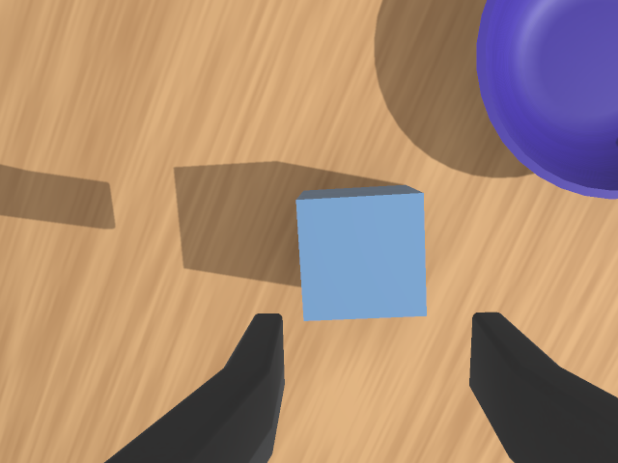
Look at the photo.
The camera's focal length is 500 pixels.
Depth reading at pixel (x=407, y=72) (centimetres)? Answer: 19.8 centimeters
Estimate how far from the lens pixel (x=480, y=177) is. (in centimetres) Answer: 20.3 centimeters
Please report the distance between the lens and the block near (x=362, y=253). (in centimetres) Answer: 16.8 centimeters
